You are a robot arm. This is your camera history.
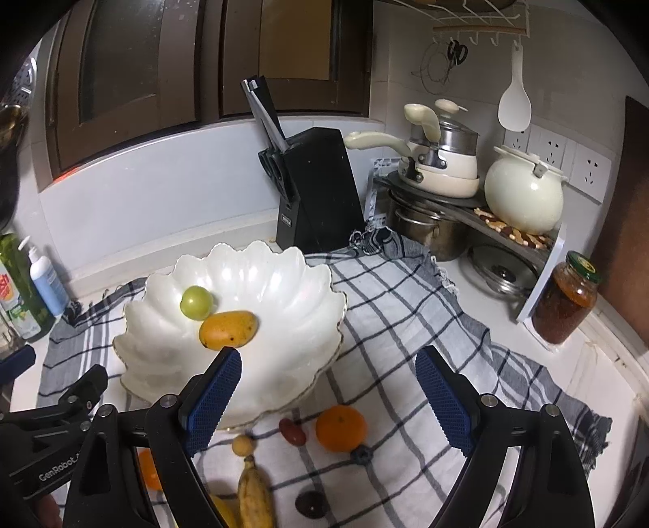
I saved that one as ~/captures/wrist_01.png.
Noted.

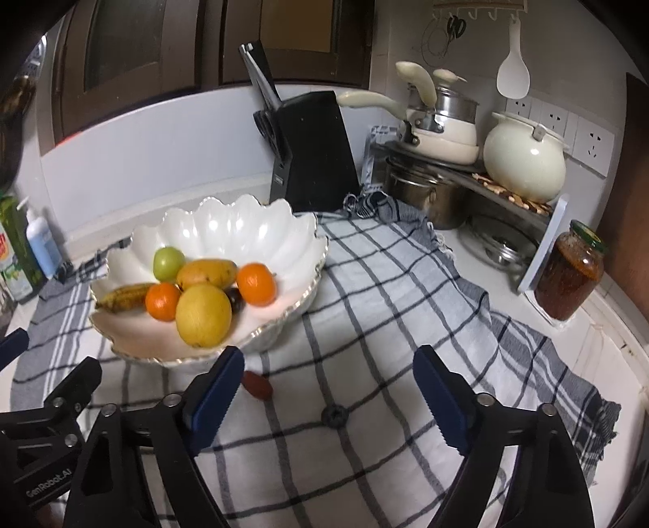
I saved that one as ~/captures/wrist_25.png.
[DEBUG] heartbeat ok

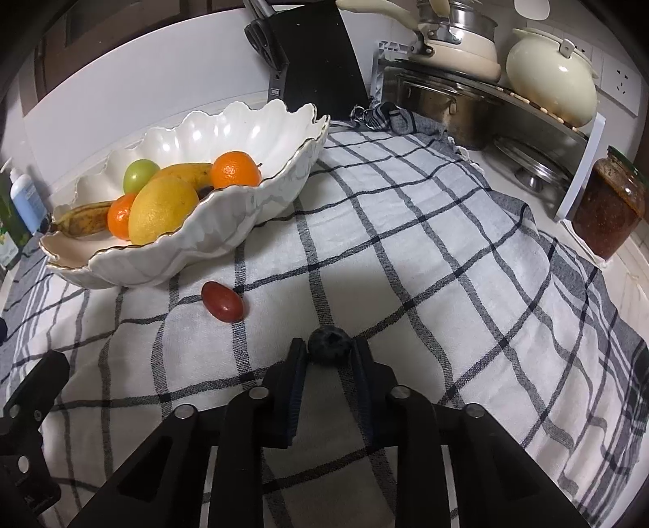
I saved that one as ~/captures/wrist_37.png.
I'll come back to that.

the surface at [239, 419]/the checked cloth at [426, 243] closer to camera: surface at [239, 419]
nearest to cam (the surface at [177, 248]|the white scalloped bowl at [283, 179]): surface at [177, 248]
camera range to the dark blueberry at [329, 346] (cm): 11.7
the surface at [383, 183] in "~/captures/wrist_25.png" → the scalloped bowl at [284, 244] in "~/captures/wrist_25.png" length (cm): 28.9
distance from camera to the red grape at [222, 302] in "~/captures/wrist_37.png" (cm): 13.1
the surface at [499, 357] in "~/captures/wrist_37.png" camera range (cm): 12.3
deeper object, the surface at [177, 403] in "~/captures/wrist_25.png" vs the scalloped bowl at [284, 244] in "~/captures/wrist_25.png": scalloped bowl at [284, 244] in "~/captures/wrist_25.png"
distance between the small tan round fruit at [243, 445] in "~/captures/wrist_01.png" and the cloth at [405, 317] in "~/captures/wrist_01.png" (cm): 27.5
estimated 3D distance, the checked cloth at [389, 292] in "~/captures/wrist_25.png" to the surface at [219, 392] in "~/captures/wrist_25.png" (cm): 26.0
